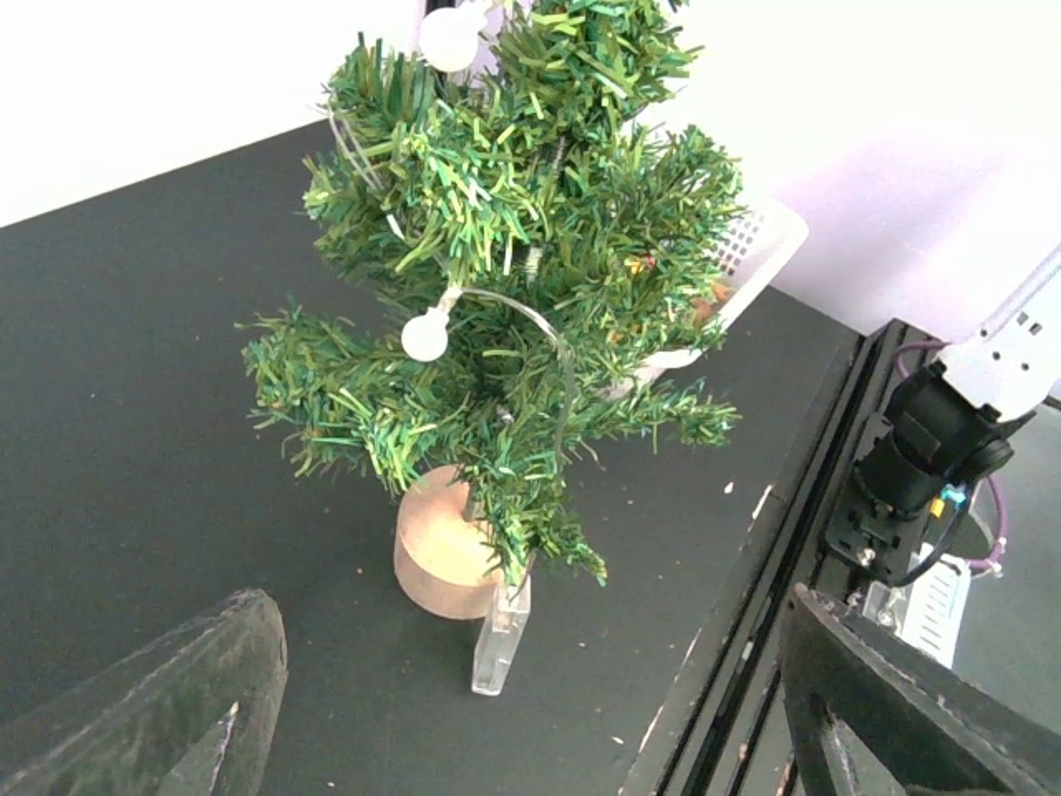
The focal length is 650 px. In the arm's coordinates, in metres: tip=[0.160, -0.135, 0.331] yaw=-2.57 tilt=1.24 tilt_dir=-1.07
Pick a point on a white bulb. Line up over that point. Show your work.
White bulb: pixel (425, 339)
Where the gripper would land: below the image
Offset right in the image ≈ -0.029 m
Offset up in the image ≈ 0.127 m
Image right, in the arm's axes = (cos(yaw), sin(yaw)) = (cos(-2.57), sin(-2.57)) = (-0.841, -0.541)
Image up, in the arm's axes = (-sin(yaw), cos(yaw)) = (0.541, -0.841)
Move = offset right · image right + offset up · image up = -0.029 · (-0.841, -0.541) + 0.127 · (0.541, -0.841) = (0.093, -0.091) m
Target = tip + move = (0.160, -0.135) + (0.093, -0.091) = (0.253, -0.226) m
Distance to move = √(0.093² + (-0.091)²) = 0.130 m
Lined up before the move (within 0.02 m)? 0.130 ≥ 0.02, so no
